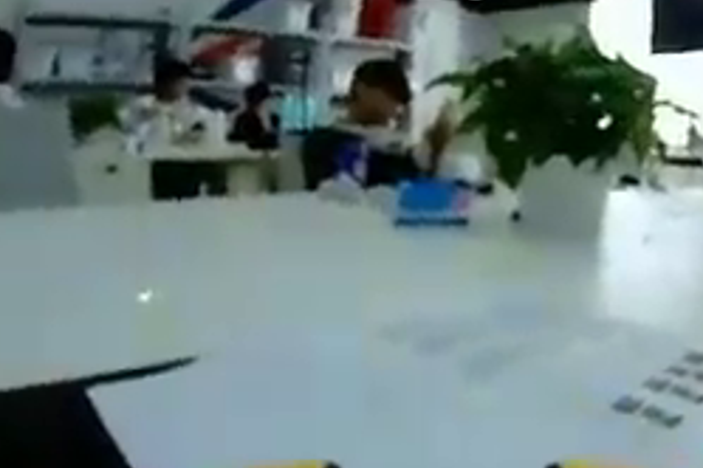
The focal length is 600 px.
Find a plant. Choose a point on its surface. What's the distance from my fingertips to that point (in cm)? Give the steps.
Where the fingertips would meet: pixel (421, 449), depth ≈ 12.4 cm
Plant: pixel (554, 108), depth ≈ 82.6 cm
Forward = object depth − fingertip depth = 82.6 − 12.4 = 70.2 cm
Right of the fingertips ≈ 17.5 cm
Down from the fingertips ≈ -20.7 cm
Total distance = √(forward² + right² + down²) = √(70.2² + 17.5² + (-20.7)²) = 75.3 cm
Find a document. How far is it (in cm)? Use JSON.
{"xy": [436, 418], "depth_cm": 31.5}
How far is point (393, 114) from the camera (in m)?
2.014
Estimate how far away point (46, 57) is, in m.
4.023
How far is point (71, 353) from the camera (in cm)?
35.6
